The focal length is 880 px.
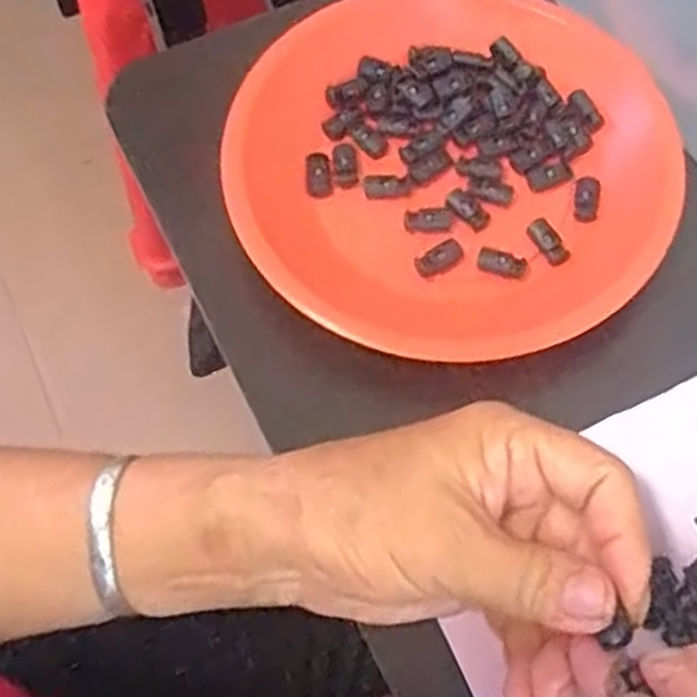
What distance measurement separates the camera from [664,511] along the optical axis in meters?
0.313

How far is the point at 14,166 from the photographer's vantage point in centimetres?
132.8

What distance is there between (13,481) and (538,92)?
10.82 inches

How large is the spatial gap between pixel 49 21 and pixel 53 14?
1.4 cm

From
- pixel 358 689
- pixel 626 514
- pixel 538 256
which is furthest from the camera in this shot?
pixel 358 689

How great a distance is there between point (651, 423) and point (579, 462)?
2.51 inches

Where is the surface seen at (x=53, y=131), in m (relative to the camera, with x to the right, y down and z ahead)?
(-0.435, -0.326, 1.327)

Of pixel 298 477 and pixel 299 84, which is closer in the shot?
pixel 298 477

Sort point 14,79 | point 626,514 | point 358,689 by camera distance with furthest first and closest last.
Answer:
point 14,79, point 358,689, point 626,514

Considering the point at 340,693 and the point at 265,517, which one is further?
the point at 340,693

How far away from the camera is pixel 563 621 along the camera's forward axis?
0.261 m

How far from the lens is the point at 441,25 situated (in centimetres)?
40.9

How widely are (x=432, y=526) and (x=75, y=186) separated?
3.776 feet

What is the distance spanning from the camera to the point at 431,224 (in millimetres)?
378

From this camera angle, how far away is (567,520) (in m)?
0.284

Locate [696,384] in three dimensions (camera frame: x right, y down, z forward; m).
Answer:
(0.139, 0.015, 0.341)

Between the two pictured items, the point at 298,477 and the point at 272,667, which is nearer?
the point at 298,477

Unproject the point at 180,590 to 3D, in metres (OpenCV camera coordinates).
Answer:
(-0.056, 0.081, 0.320)

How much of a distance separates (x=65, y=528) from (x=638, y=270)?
0.231 meters

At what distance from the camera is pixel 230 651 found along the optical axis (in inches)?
33.76

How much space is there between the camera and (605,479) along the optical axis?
275 mm

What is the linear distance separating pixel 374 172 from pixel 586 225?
3.90 inches

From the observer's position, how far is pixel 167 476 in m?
0.317
